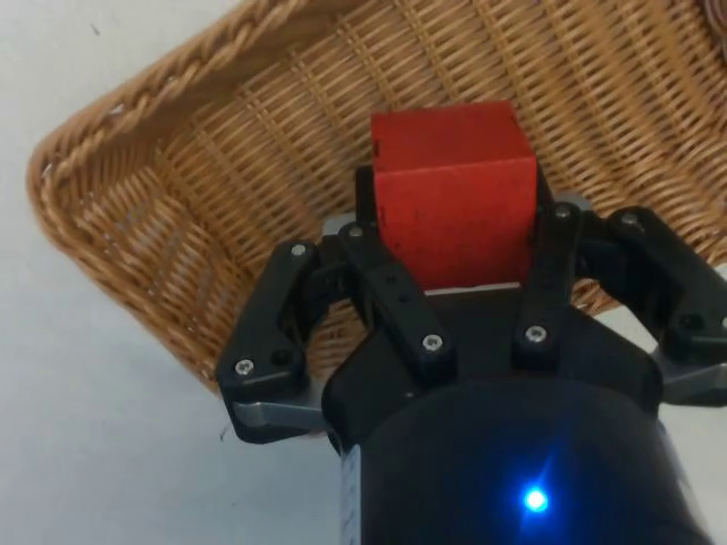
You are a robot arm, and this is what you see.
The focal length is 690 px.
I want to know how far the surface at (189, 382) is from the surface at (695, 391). Taking depth into account, the surface at (189, 382) and the surface at (695, 391) are 325 millimetres apart.
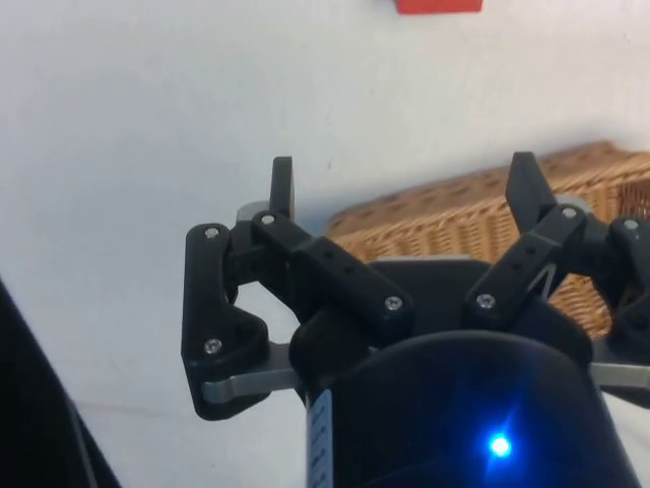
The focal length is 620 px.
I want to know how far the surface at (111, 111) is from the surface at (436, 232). Taking depth into account, the surface at (111, 111) and the surface at (436, 232) are 272 millimetres apart.
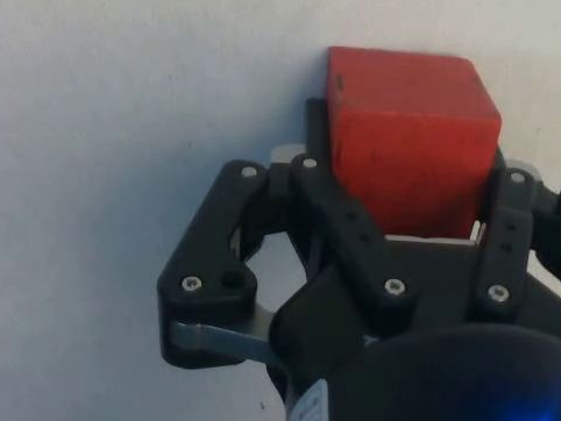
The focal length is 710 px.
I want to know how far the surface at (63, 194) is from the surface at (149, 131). Taking depth into account, the surface at (63, 194) and the surface at (149, 131) are 43 millimetres apart.
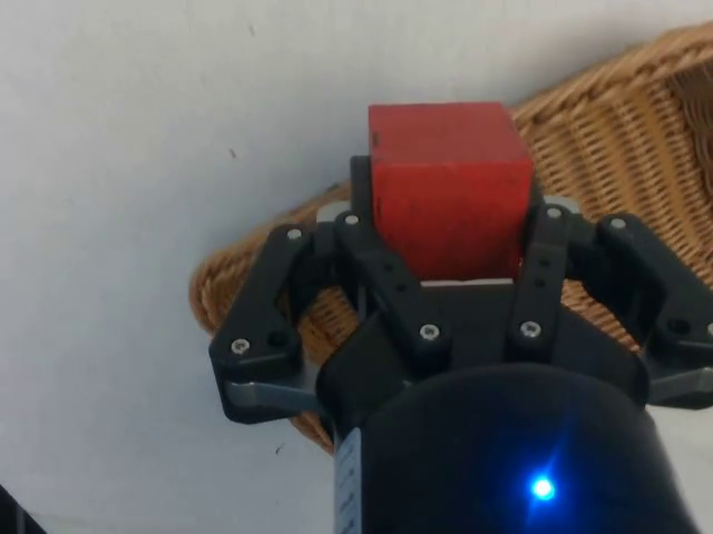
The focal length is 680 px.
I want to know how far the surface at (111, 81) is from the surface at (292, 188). Taking depth into account, the surface at (111, 81) and the surface at (292, 188) are 109 millimetres apart.
